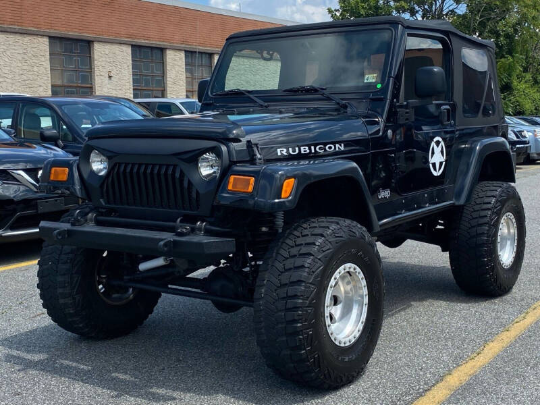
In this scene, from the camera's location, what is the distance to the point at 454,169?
5.57 m

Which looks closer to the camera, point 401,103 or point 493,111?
point 401,103

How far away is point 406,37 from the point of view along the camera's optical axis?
5066 mm

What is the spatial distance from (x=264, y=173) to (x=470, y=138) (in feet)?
8.81

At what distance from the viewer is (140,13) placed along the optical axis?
99.9 feet

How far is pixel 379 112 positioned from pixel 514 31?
32.1 meters

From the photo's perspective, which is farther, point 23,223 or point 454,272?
point 23,223

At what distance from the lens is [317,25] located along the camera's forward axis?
5.28 m

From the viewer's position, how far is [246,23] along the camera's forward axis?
35938 millimetres

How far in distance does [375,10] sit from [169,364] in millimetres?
30922

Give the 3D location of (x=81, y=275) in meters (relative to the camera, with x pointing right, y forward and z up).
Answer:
(-1.17, 4.55, -0.45)

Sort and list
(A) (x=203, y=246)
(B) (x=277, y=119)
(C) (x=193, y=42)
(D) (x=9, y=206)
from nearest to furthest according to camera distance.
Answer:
(A) (x=203, y=246) < (B) (x=277, y=119) < (D) (x=9, y=206) < (C) (x=193, y=42)

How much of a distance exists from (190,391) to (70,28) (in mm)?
25857

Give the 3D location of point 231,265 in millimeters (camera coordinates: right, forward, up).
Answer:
(-223, 4293, -369)

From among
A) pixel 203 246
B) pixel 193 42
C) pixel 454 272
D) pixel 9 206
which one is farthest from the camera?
pixel 193 42

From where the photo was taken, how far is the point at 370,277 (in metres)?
4.15

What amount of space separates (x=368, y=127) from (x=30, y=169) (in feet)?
13.3

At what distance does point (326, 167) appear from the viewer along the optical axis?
3.93 m

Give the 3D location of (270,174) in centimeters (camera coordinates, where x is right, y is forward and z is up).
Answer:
(0, 363, 14)

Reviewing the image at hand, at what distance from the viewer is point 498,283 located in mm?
5723

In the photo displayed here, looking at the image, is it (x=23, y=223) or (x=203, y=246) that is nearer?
(x=203, y=246)

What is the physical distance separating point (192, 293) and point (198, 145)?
95 centimetres

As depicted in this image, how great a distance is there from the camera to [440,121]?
212 inches
